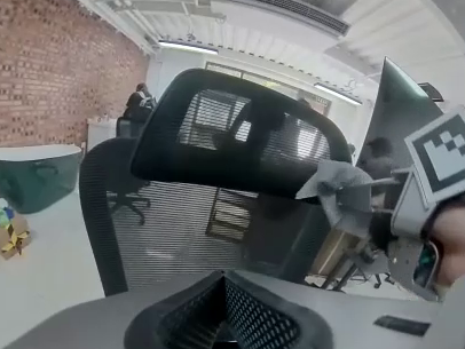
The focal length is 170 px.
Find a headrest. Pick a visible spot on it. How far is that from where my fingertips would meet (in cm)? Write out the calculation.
Where the fingertips would meet: pixel (237, 258), depth ≈ 11.0 cm
Headrest: pixel (217, 129), depth ≈ 21.1 cm
Forward = object depth − fingertip depth = 21.1 − 11.0 = 10.1 cm
Right of the fingertips ≈ -1.9 cm
Down from the fingertips ≈ -11.5 cm
Distance = √(forward² + right² + down²) = √(10.1² + (-1.9)² + (-11.5)²) = 15.4 cm
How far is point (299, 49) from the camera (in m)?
2.309
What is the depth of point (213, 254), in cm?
29.0
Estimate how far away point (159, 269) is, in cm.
26.6
